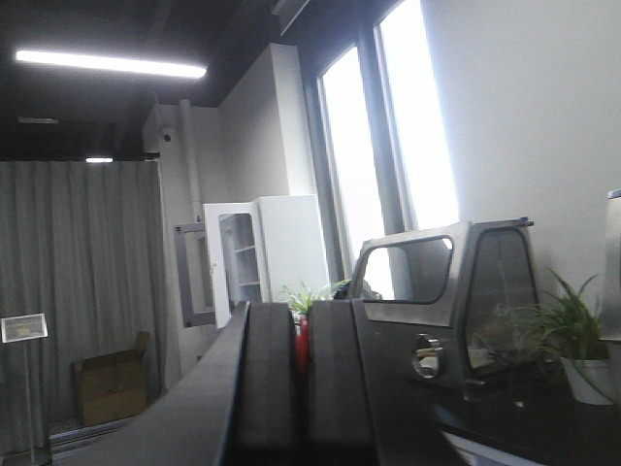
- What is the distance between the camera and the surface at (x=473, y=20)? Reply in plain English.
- It's 7 feet away.
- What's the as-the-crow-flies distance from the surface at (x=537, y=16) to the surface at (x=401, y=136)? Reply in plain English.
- 4 feet
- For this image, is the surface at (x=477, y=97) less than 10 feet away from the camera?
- Yes
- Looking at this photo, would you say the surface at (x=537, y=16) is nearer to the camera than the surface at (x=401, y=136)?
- Yes
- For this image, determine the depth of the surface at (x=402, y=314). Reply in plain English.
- Somewhere near 6 feet.
